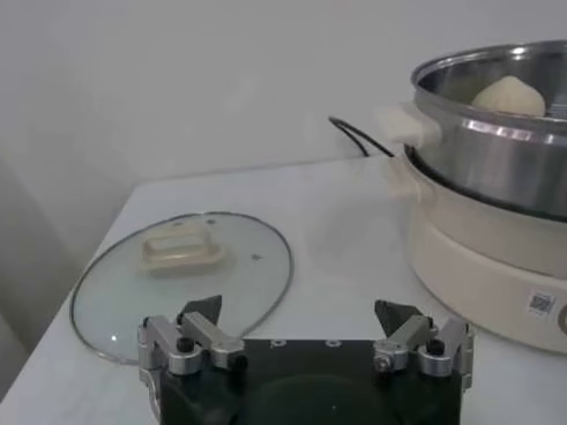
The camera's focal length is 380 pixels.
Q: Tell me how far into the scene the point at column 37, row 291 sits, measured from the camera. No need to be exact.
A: 35 in
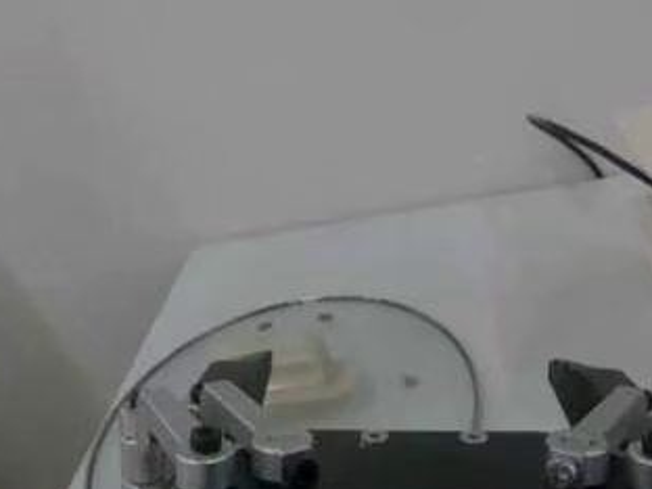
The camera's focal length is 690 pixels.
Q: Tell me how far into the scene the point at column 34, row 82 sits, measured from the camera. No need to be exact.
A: 28 in
